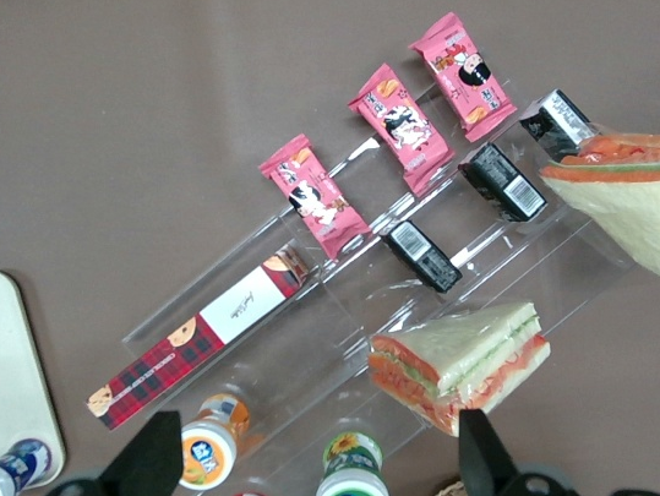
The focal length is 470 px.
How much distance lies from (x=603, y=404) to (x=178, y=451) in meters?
0.561

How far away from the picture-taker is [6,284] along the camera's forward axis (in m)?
0.571

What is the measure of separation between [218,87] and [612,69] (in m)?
0.450

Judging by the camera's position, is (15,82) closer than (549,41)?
No

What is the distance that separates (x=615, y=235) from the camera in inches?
14.25

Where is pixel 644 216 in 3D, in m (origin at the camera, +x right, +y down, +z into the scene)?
(0.216, -0.022, 0.310)

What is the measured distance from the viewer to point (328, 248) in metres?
0.488

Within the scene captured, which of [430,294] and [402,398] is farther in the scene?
[430,294]

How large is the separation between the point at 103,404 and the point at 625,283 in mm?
577

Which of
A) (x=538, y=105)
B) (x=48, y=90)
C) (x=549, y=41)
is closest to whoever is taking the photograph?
(x=538, y=105)

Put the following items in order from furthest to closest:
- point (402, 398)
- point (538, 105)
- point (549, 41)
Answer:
point (549, 41)
point (538, 105)
point (402, 398)

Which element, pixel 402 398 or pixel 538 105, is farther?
pixel 538 105

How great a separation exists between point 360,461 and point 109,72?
1.631 feet

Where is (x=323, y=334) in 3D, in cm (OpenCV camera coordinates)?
(-0.7, 10.2, 55.3)

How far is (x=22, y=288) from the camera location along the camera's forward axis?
0.575m

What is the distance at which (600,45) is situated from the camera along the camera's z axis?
51.7 cm

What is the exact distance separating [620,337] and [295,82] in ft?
1.579

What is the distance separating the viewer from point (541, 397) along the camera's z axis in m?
0.545

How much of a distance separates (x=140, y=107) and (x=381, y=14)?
295 mm

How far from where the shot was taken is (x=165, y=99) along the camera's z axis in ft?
1.808

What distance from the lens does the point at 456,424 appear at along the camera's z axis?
0.297 metres

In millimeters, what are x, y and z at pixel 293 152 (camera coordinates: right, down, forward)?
(-37, -97, 485)

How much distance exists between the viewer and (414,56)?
0.530 m
